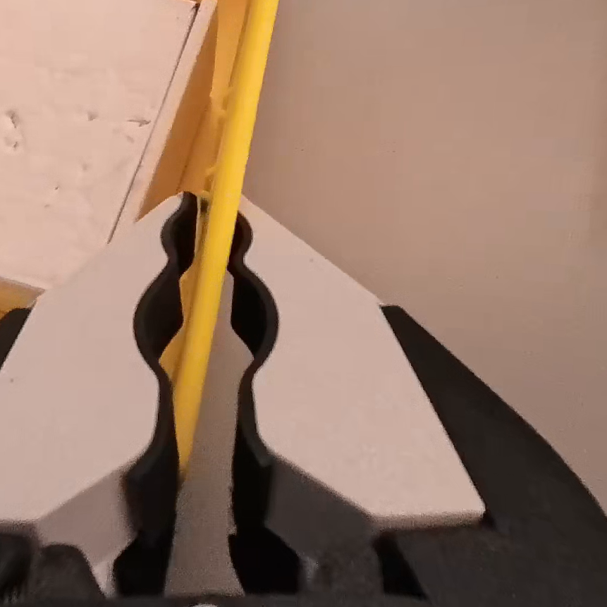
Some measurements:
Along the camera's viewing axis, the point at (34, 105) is 6.2 in out.
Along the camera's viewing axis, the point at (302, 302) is 3.9 in out.
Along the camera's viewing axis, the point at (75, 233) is 5.9 in out.
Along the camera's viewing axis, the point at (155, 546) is 7.3 in out.
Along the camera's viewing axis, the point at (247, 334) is 4.3 in out.
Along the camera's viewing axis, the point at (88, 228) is 6.0 in out.
